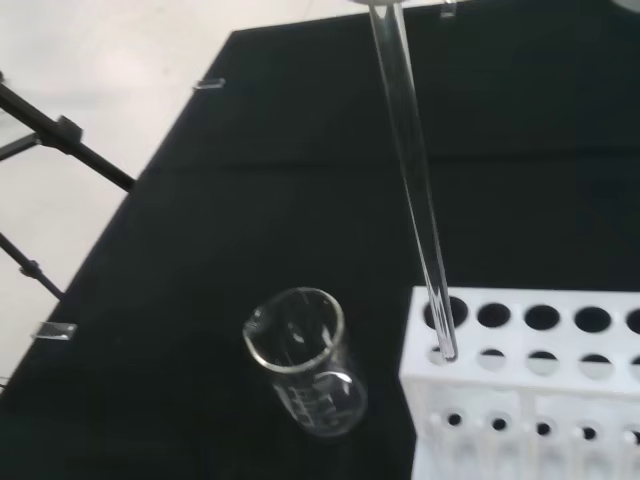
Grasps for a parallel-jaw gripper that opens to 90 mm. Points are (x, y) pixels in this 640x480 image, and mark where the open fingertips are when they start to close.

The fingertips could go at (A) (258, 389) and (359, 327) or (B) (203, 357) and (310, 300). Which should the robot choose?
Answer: A

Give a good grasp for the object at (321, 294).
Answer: [[246, 378], [360, 320]]

